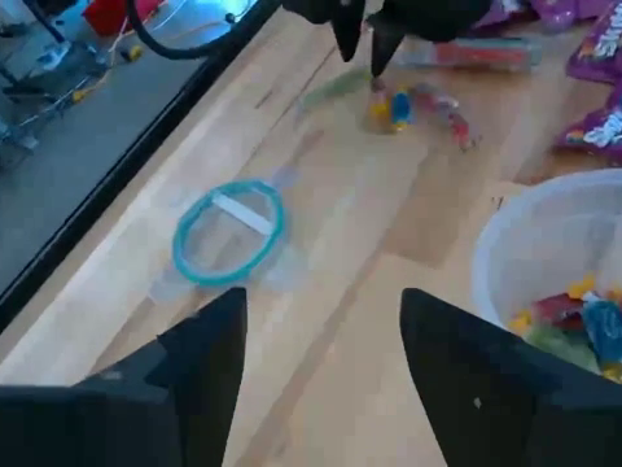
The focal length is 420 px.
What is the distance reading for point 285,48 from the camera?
50.4 centimetres

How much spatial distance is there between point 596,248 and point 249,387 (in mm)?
212

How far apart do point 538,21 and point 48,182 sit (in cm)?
210.9

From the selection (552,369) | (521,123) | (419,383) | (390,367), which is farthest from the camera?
(521,123)

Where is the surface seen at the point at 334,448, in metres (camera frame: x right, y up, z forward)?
(0.013, -0.120, 0.235)

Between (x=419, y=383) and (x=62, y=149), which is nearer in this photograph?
(x=419, y=383)

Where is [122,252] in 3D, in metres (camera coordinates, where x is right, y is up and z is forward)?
(-0.179, -0.018, 0.384)

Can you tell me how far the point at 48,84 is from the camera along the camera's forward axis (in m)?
2.35

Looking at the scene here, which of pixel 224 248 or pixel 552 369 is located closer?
pixel 552 369

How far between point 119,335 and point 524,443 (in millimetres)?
329

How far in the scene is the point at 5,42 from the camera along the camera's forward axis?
8.737 ft

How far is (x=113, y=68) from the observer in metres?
2.41

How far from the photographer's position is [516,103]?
1.119 feet

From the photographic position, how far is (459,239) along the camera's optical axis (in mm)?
287

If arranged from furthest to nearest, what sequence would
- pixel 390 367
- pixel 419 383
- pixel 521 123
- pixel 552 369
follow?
1. pixel 521 123
2. pixel 390 367
3. pixel 419 383
4. pixel 552 369

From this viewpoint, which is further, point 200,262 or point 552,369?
point 200,262

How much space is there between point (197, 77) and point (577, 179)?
1.409ft

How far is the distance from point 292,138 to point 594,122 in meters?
0.23

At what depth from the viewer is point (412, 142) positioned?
1.152ft

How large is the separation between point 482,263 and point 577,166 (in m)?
0.15

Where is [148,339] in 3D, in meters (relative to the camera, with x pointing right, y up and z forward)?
(-0.127, -0.083, 0.317)

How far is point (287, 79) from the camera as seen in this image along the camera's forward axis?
463mm

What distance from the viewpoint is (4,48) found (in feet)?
8.62
